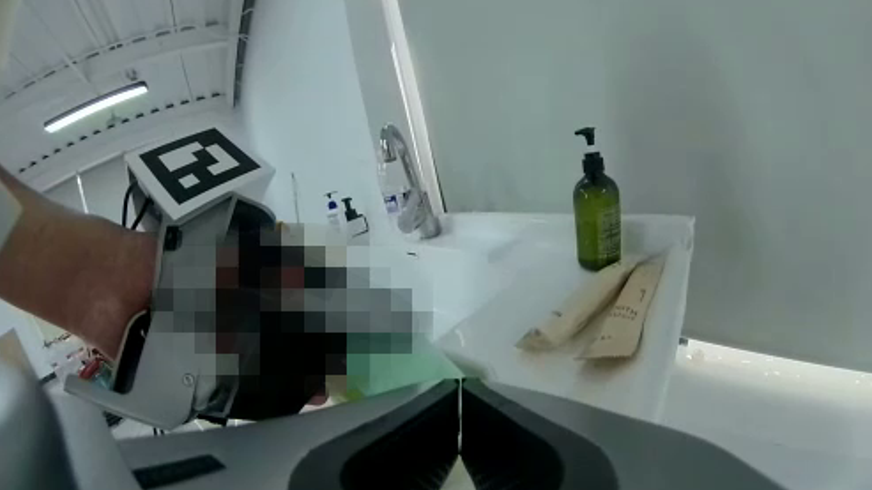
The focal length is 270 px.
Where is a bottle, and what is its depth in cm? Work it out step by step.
Location: (595, 193)
Opposite edges: (573, 199), (618, 199)
Apparent size = 618 - 573 = 45 px
True size: about 5.6 cm
Distance from the camera = focal length * true size / apparent size = 270 * 5.6 / 45 = 33.6 cm
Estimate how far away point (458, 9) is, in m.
0.598
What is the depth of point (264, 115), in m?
1.810
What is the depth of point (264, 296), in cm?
11.5
